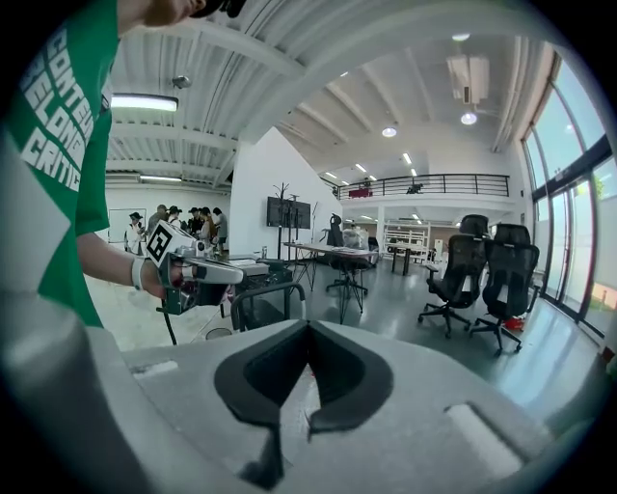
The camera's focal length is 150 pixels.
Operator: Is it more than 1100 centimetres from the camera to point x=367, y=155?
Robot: No.
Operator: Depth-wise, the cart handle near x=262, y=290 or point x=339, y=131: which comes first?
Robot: The cart handle near x=262, y=290.
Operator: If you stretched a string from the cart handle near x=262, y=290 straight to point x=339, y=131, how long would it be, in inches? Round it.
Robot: 302 inches.
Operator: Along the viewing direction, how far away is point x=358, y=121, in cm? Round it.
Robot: 492 centimetres.
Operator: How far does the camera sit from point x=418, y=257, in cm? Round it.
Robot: 502 centimetres.
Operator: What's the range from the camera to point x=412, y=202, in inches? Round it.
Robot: 195 inches.
